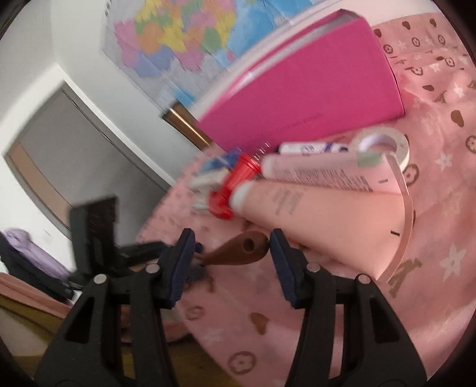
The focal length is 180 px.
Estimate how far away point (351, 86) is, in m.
0.125
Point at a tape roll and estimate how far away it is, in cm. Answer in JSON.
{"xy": [372, 136], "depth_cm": 12.5}
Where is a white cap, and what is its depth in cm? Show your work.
Location: (240, 192)
Opposite edges: (233, 211), (246, 181)
Size in pixels = √((246 − 233)² + (211 − 181)²) = 33 px
Real size ≈ 3.6 cm
Depth = focal length × real size / size in pixels = 180 × 3.6 / 33 = 19.6 cm
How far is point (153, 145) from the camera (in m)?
1.211
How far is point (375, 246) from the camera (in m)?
0.078
